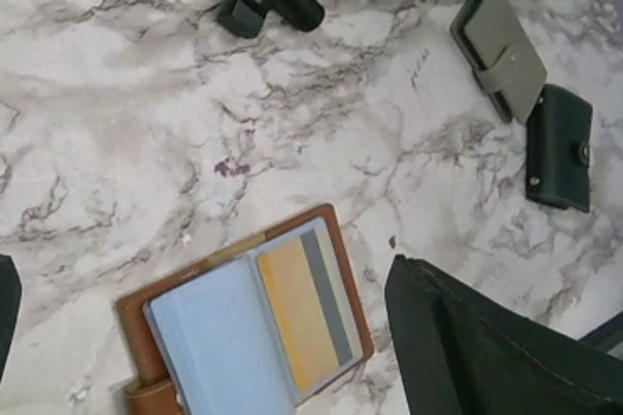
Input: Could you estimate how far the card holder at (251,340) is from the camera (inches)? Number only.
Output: 14.1
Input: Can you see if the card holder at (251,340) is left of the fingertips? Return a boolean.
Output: False
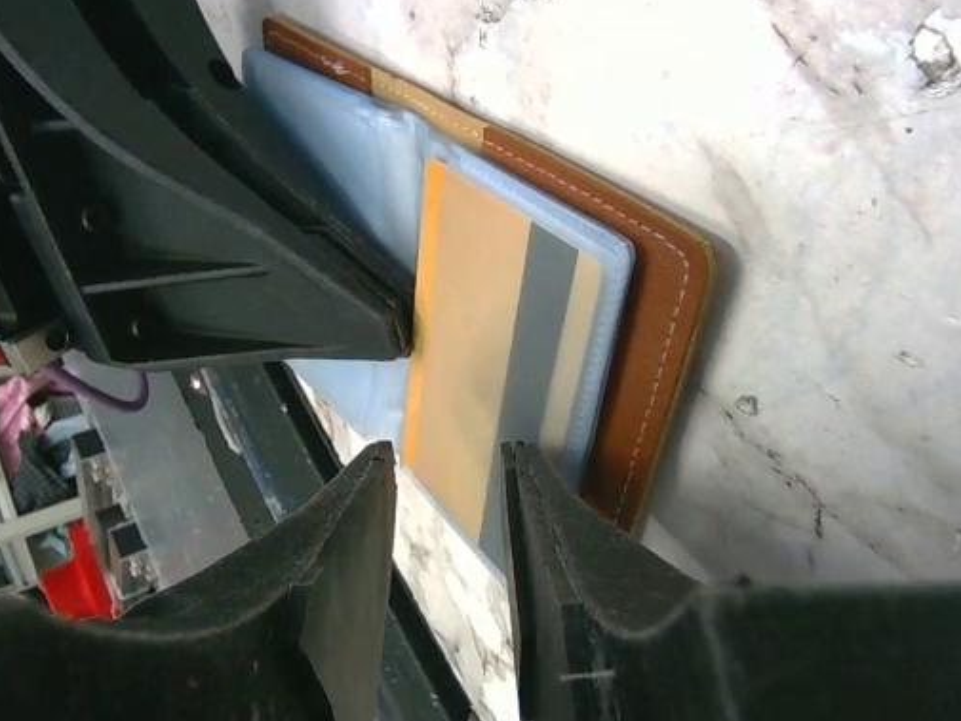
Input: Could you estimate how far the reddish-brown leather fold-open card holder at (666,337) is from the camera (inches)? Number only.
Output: 4.8
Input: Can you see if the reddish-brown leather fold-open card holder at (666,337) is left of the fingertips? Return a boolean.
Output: False
